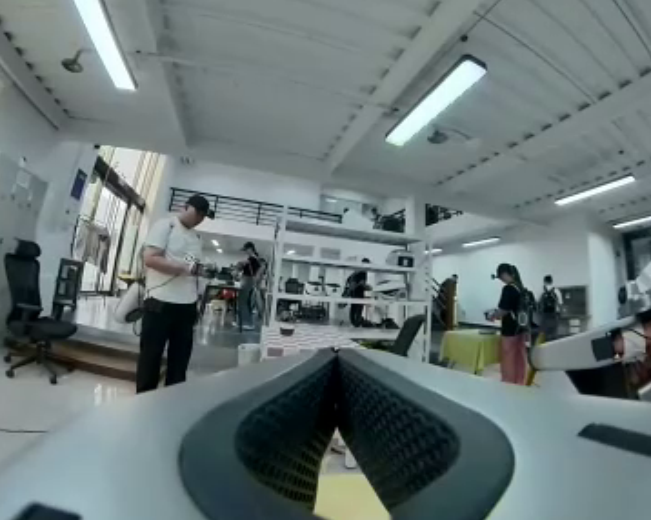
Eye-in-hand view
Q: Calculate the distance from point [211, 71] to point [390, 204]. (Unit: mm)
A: Approximately 4302mm.
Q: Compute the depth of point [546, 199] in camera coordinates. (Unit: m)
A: Approximately 4.273m.
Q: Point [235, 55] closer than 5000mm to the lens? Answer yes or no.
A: Yes.
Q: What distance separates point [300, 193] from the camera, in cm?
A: Approximately 636.2cm.
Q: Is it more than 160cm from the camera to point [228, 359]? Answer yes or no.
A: Yes.
